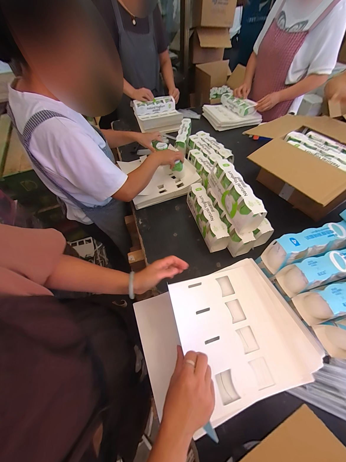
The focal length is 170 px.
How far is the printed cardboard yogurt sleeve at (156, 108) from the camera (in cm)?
118.9
